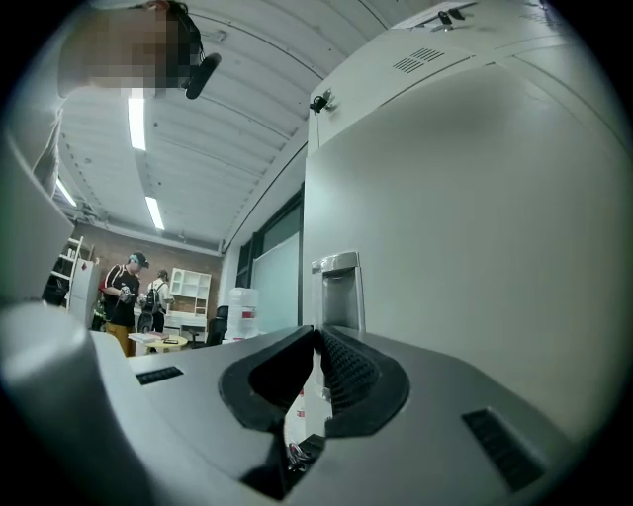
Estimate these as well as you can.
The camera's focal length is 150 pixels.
Q1. Please report the distance between the lens and the surface at (288, 267). Answer in a sentence.
A1. The image puts the surface at (288, 267) at a depth of 1.70 m.

Q2. Estimate the camera's range to the surface at (182, 278). Answer in a sentence.
A2. The estimated depth of the surface at (182, 278) from the camera is 3.09 m.

Q3. Compare the depth of the surface at (231, 267) and the surface at (246, 312); which is closer to the camera? Answer in a sentence.
A3. Between the surface at (231, 267) and the surface at (246, 312), the one closer to the camera is the surface at (246, 312).

Q4. Need depth of the surface at (205, 328) from the camera. Answer in a sentence.
A4. Along the camera's viewing axis, the surface at (205, 328) is 3.05 m out.

Q5. Tell me how far into the scene the surface at (199, 267) sits, measured from the camera. Answer in a sentence.
A5. The camera is separated from the surface at (199, 267) by 3.47 m.

Q6. Estimate the camera's range to the surface at (274, 241). Answer in a sentence.
A6. The surface at (274, 241) has a depth from the camera of 2.33 m.

Q7. If you stretched a string from the surface at (288, 267) straight to the surface at (205, 328), how long would it be? Answer in a sentence.
A7. Taking depth into account, the surface at (288, 267) and the surface at (205, 328) are 3.35 m apart.

